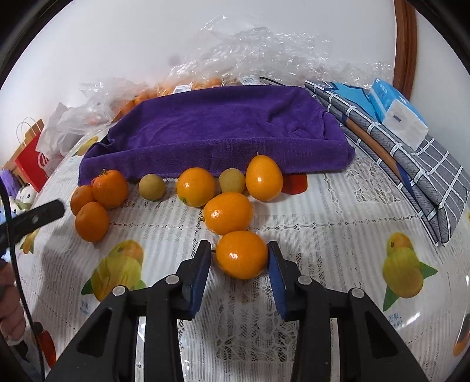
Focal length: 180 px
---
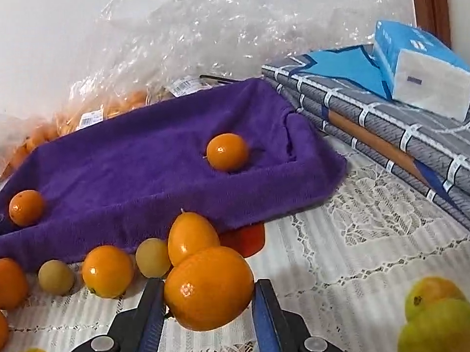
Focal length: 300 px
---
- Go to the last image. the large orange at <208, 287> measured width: 3 cm
